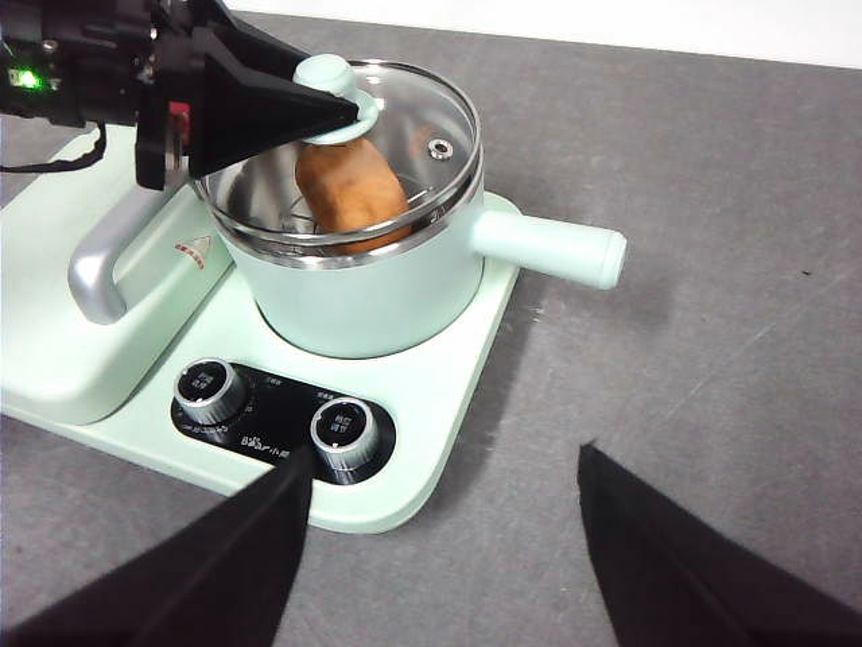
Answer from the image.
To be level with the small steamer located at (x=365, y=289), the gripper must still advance 19.7 centimetres.
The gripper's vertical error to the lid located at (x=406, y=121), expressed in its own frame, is 5.1 centimetres up.
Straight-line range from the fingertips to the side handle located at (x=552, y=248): 22.1 centimetres.
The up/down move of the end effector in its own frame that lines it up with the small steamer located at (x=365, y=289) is 2.7 centimetres down.
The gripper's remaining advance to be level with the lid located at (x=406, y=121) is 28.1 centimetres.
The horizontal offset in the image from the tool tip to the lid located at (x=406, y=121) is 2.2 centimetres left.
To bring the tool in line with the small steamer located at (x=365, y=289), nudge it left.
